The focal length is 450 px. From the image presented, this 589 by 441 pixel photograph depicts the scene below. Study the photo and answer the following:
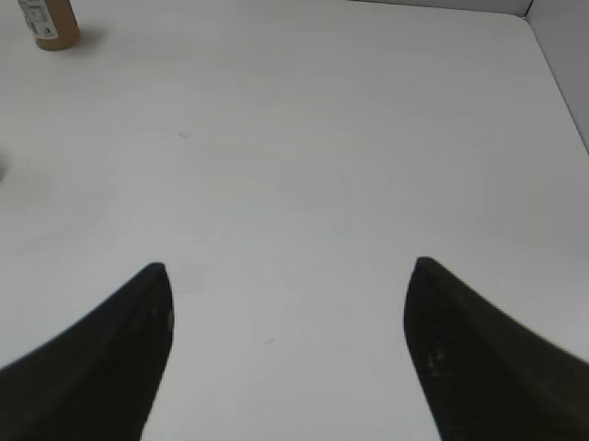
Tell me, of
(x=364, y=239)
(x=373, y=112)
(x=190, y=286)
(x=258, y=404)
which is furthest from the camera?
(x=373, y=112)

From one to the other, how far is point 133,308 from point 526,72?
563 mm

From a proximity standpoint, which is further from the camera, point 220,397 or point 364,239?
point 364,239

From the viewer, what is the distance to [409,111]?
48.2cm

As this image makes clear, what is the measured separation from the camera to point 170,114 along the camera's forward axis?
465 mm

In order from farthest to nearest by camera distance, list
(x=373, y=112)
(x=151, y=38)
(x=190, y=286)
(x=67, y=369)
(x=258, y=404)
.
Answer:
1. (x=151, y=38)
2. (x=373, y=112)
3. (x=190, y=286)
4. (x=258, y=404)
5. (x=67, y=369)

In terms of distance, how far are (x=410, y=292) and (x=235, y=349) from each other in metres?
0.23

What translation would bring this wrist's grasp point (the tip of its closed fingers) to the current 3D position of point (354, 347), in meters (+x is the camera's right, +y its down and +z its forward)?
(0.043, 0.077, 0.202)

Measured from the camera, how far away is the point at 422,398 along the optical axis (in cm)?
30.4

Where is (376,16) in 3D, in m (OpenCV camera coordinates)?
(0.105, -0.245, 0.594)

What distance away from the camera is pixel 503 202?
16.20 inches

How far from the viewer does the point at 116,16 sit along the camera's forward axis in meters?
0.57

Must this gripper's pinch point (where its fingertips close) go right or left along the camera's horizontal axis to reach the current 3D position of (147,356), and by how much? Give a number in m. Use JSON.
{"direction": "left", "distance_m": 0.032}

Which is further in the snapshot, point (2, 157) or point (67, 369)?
point (2, 157)

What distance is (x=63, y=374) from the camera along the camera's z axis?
0.229ft

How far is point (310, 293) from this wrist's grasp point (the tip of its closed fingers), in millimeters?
231

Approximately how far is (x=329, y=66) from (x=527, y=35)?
0.27m

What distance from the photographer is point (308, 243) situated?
37.6 centimetres

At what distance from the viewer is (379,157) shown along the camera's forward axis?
0.44 meters

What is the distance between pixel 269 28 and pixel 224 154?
221 millimetres

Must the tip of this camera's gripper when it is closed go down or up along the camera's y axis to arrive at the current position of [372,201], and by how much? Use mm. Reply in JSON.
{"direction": "up", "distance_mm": 27}

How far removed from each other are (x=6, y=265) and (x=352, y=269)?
26.9cm

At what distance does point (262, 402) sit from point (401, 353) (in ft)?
0.34

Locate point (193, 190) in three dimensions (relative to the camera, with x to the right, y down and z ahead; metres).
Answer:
(-0.092, -0.012, 0.405)

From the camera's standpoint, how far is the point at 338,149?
44.4cm

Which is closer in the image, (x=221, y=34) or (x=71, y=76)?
(x=71, y=76)

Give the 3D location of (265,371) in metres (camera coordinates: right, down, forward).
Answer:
(-0.021, 0.115, 0.311)
